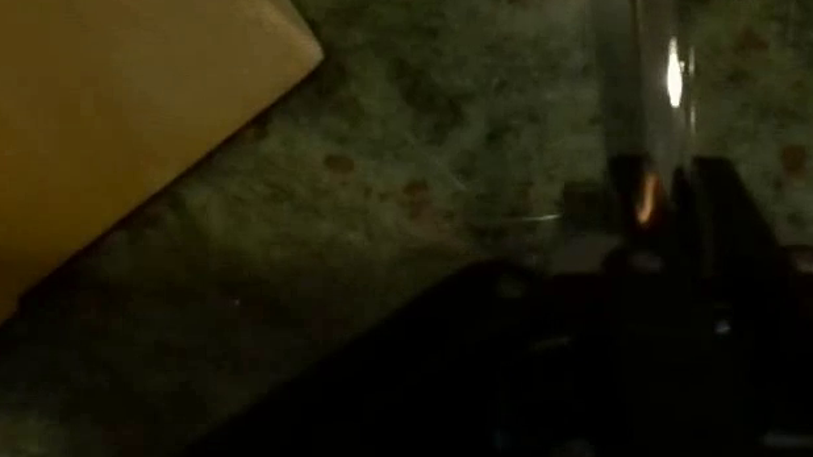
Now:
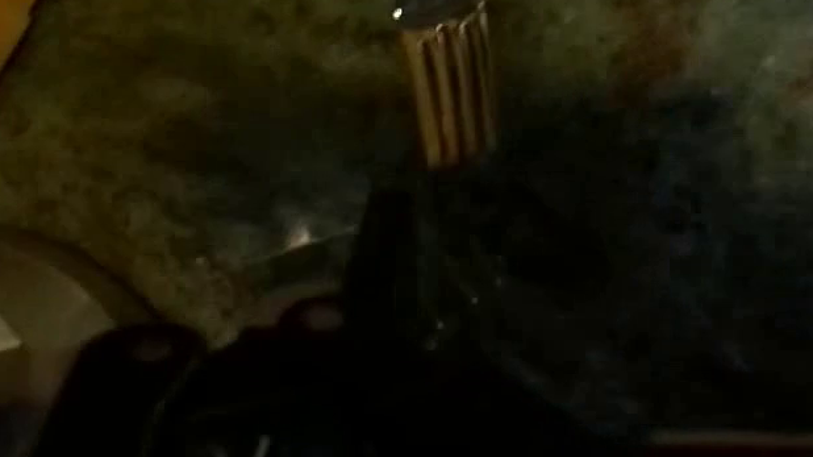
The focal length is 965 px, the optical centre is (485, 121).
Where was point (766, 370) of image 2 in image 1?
out of view
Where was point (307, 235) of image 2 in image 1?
out of view
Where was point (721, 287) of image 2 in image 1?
out of view
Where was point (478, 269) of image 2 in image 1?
out of view
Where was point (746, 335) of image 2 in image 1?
out of view
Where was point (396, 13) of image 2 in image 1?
out of view
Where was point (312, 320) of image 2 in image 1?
on the gripper
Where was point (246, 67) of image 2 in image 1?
out of view
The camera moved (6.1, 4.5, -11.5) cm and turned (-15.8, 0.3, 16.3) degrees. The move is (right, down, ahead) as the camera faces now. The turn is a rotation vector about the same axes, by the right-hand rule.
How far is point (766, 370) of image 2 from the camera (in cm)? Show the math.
Match in image 1: out of view, so can't triangulate
Estimated depth ≈ 28.2 cm
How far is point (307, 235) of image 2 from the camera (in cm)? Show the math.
Match in image 1: out of view, so can't triangulate
Estimated depth ≈ 31.9 cm
